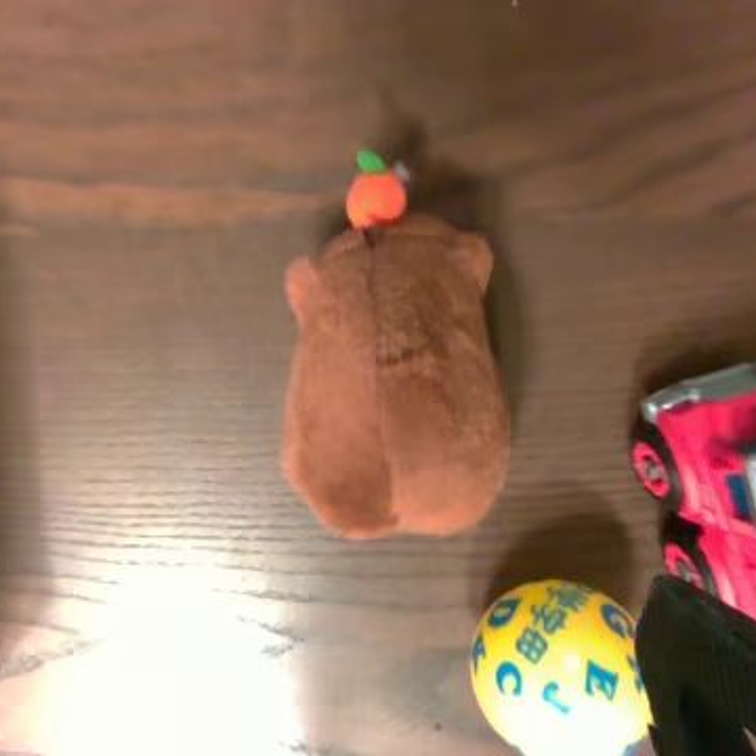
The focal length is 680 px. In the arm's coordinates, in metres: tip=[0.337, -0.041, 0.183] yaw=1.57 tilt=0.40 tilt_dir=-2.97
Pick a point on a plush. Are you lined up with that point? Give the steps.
Plush: at (395, 452)
Spot straight below the gripper: (332, 469)
Offset right in the picture ~ 0.020 m
Offset up in the picture ~ 0.007 m
Picture right, in the arm's axes = (cos(yaw), sin(yaw)) = (cos(1.57), sin(1.57)) = (0.001, 1.000)
Picture up, in the arm's axes = (-sin(yaw), cos(yaw)) = (-1.000, 0.001)
Move = offset right * picture right + offset up * picture up = 0.020 * (0.001, 1.000) + 0.007 * (-1.000, 0.001) = (-0.007, 0.020) m
Target = tip + move = (0.337, -0.041) + (-0.007, 0.020) = (0.330, -0.021) m
Length of the move = sqrt((-0.007)**2 + 0.020**2) = 0.021 m
Lined up (within 0.02 m)? 0.021 >= 0.02, so no
